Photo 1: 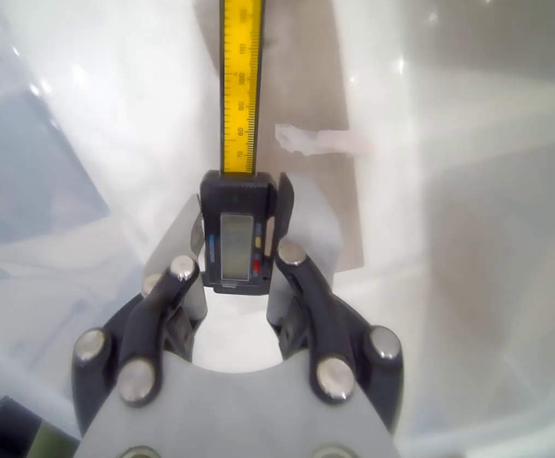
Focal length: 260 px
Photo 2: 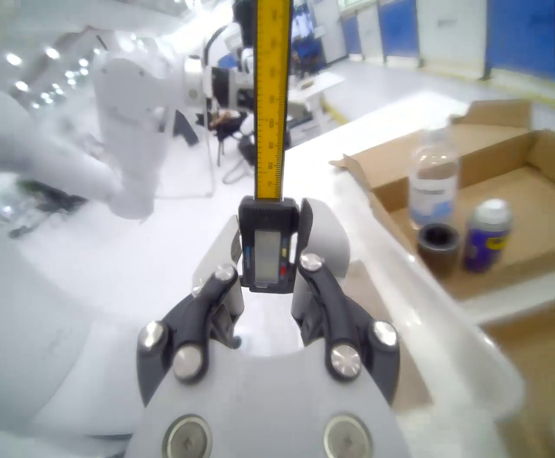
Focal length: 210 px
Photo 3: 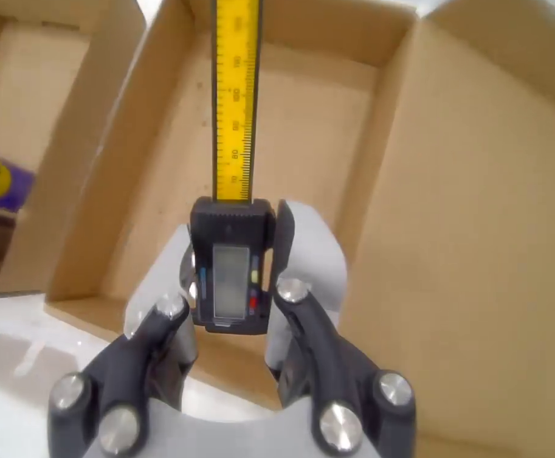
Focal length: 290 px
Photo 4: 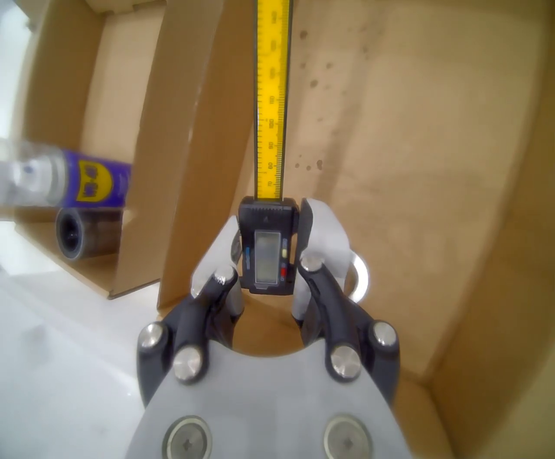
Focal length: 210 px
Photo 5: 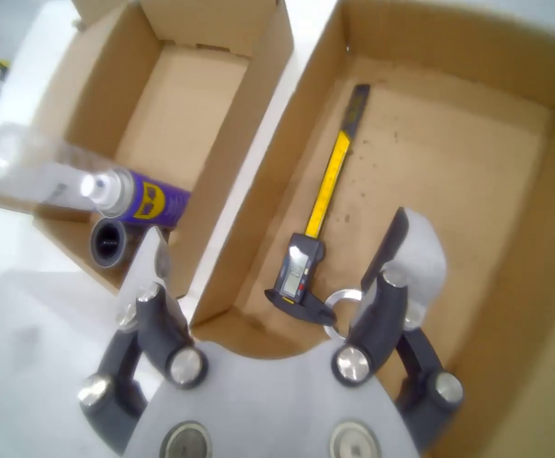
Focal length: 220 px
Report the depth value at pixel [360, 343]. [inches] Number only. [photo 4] 2.6
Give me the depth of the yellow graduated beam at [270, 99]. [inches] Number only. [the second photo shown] 3.5
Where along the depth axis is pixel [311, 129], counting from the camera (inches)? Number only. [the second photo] 116.7
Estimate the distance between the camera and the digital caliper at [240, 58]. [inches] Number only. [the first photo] 3.3
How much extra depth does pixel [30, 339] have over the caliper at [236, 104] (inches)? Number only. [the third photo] 6.3
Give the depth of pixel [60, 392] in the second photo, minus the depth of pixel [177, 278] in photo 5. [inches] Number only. 1.7
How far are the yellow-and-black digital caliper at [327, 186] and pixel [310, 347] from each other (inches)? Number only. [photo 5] 6.1
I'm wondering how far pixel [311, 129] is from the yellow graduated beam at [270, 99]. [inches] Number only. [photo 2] 125.4
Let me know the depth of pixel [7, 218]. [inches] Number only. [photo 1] 5.8
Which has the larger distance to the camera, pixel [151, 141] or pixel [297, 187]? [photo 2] pixel [297, 187]
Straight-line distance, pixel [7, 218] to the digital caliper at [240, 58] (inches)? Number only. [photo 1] 7.3
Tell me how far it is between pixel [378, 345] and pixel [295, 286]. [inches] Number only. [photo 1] 1.0
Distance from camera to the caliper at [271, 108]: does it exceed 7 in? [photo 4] no
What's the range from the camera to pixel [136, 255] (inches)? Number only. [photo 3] 10.7
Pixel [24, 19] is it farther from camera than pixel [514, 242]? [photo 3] yes
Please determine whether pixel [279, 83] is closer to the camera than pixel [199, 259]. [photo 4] yes
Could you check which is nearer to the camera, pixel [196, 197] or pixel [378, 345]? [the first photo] pixel [378, 345]
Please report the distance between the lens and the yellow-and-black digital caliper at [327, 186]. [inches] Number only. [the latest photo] 8.2
